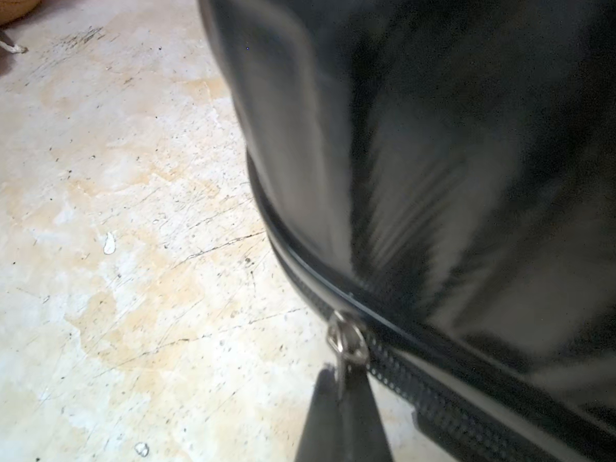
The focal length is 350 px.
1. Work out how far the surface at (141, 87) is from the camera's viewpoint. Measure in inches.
roughly 13.3 inches
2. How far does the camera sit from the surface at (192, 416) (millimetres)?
roughly 206 millimetres
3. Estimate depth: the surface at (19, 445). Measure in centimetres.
roughly 21.5 centimetres
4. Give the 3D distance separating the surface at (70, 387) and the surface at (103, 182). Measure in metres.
roughly 0.141 metres
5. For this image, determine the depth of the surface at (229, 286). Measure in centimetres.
roughly 23.7 centimetres
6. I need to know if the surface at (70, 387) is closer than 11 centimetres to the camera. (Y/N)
N
